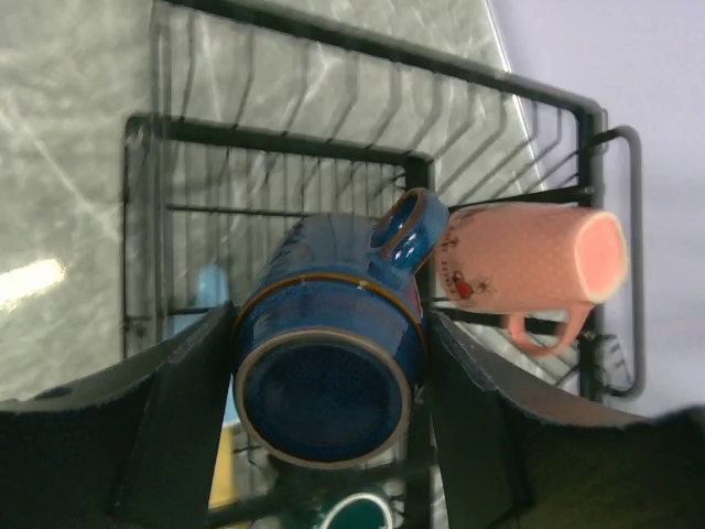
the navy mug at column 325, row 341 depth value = 11 cm
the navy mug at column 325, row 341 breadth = 5 cm
